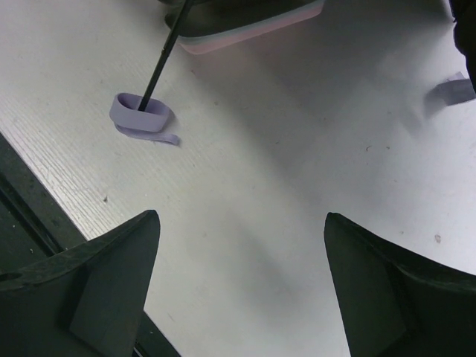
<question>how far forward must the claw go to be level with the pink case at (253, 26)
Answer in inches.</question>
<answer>Around 9.7 inches</answer>
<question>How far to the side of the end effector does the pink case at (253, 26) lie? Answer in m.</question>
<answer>Right 0.010 meters</answer>
